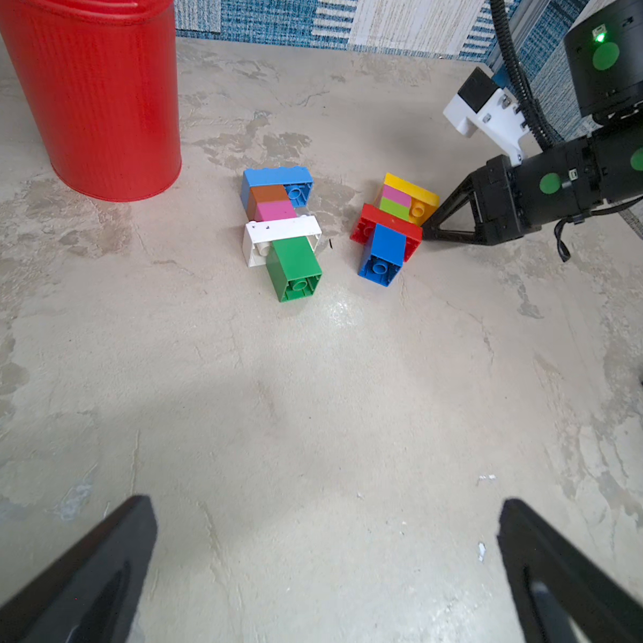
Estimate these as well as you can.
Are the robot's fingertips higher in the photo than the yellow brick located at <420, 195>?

no

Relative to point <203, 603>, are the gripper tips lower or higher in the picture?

higher

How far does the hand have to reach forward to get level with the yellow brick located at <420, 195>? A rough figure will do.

13 inches

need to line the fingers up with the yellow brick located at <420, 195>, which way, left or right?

right

